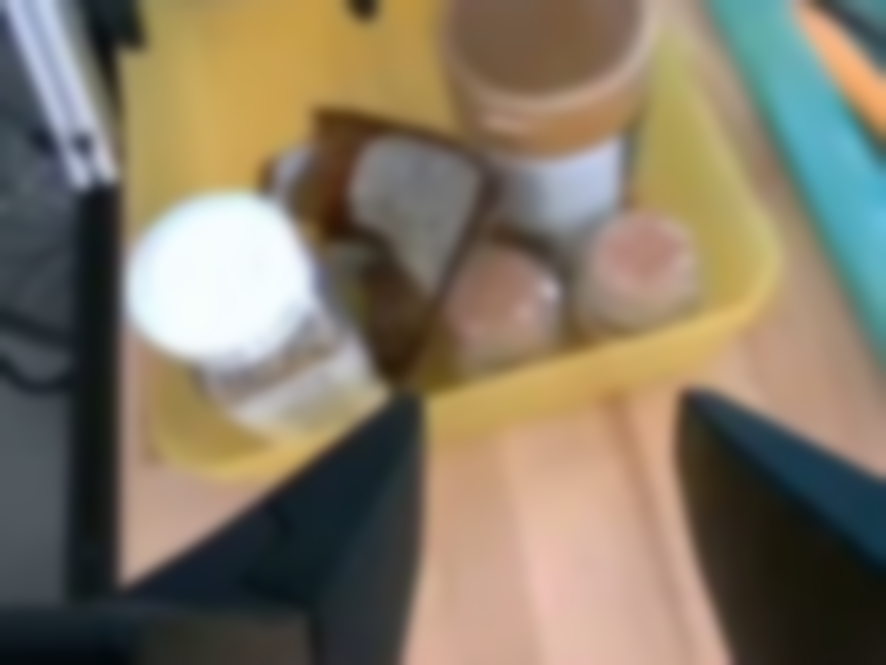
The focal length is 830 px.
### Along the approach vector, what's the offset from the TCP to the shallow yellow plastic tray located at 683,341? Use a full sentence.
Along the gripper's pointing direction, the shallow yellow plastic tray located at 683,341 lies ahead of the fingertips by 0.126 m.

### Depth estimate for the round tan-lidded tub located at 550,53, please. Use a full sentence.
The depth of the round tan-lidded tub located at 550,53 is 0.220 m.

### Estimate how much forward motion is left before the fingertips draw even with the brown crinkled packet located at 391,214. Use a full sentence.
To be level with the brown crinkled packet located at 391,214, the gripper must still advance 0.165 m.

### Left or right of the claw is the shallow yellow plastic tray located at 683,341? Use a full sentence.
In the photo, the shallow yellow plastic tray located at 683,341 is found to the right of the gripper.

